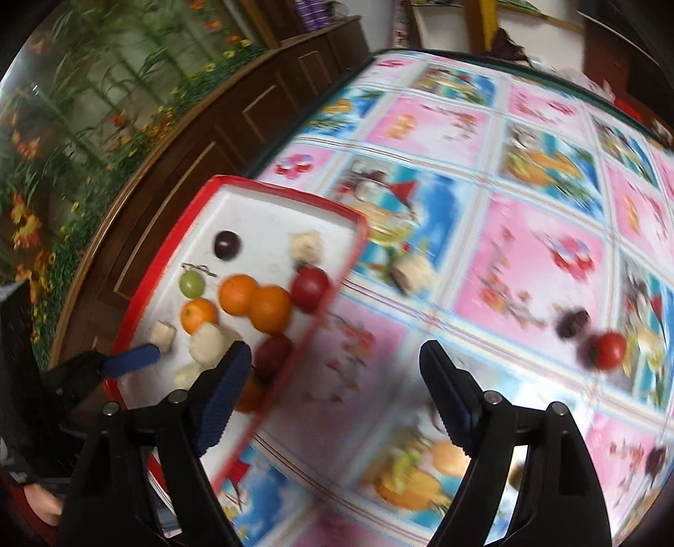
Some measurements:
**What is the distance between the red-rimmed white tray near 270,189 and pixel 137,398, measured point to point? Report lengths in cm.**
27.4 cm.

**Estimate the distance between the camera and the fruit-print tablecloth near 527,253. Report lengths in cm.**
15.8 cm.

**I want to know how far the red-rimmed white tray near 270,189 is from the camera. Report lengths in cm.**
22.8 cm.

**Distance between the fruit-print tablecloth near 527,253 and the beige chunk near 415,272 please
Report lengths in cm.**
9.7 cm.

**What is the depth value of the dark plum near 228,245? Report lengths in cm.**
22.0 cm.

